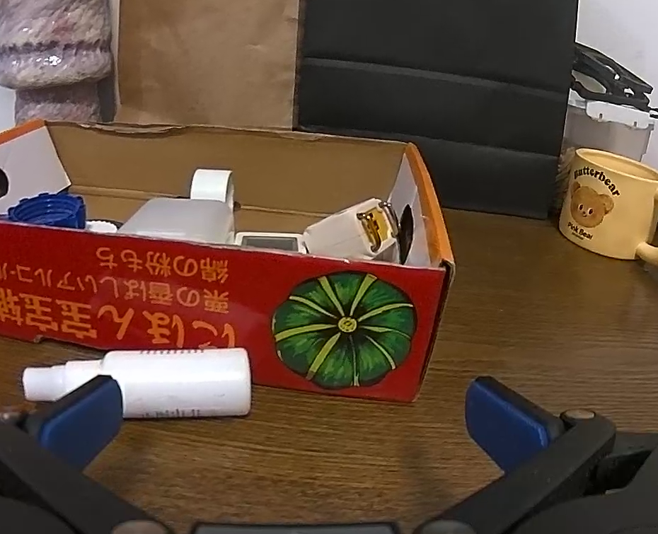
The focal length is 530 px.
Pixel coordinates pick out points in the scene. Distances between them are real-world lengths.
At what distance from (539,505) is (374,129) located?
0.44 meters

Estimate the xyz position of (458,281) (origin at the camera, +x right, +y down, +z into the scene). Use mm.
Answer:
(90, 11, 360)

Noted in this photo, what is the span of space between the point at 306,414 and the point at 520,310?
17.6cm

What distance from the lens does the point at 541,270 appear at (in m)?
0.39

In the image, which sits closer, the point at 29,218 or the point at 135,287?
the point at 135,287

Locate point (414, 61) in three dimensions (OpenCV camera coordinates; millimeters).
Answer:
(80, -186, 450)

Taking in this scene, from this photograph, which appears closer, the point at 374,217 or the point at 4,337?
the point at 4,337

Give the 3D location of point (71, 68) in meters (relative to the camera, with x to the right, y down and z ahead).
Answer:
(-0.262, -0.203, 0.464)

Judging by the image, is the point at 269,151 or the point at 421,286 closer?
the point at 421,286

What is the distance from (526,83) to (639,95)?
0.14 meters

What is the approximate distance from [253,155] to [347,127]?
10.4 centimetres

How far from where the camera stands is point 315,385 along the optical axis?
0.23 meters

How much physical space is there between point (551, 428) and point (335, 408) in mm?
145

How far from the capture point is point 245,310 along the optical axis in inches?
8.59

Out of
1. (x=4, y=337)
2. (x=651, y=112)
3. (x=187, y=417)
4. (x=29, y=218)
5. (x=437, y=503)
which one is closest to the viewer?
(x=437, y=503)

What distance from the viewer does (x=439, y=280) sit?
0.676 ft

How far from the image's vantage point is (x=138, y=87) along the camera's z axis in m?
0.53

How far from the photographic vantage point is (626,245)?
41.6cm

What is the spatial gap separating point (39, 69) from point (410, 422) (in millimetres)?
479

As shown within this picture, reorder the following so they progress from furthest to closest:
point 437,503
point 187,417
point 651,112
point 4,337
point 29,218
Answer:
point 651,112 → point 29,218 → point 4,337 → point 187,417 → point 437,503

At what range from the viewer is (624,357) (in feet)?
0.93

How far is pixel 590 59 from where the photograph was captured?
0.44 m

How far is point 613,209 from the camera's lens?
408mm
